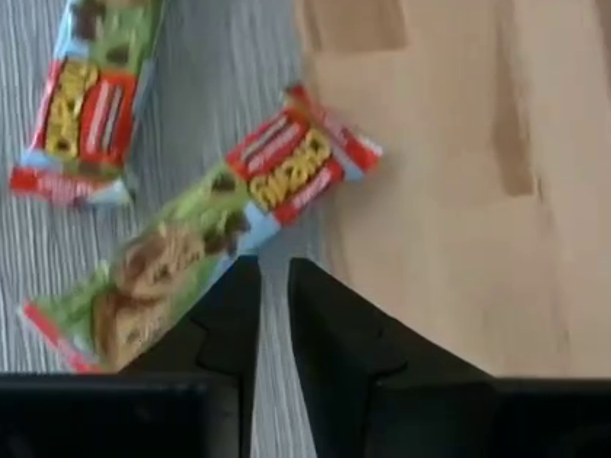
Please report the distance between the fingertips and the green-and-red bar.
4.8 centimetres

